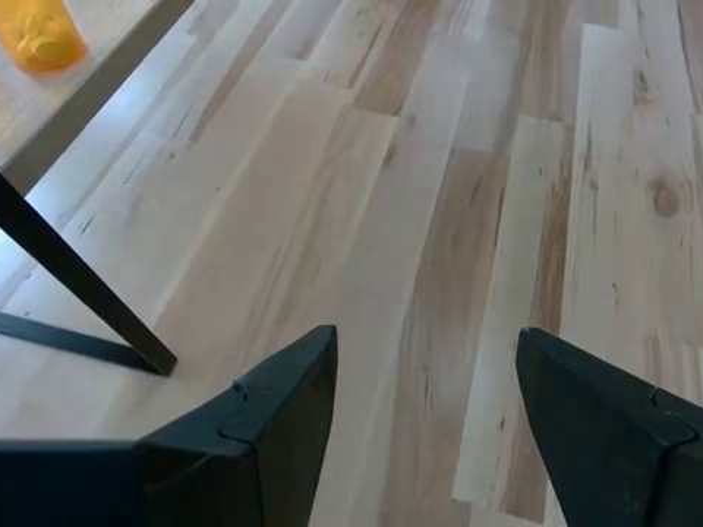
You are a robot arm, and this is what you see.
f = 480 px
Q1. How far does the orange bottle at (32, 27) sit from the gripper fingertips? Roughly is fine.
A1. Approximately 163mm.

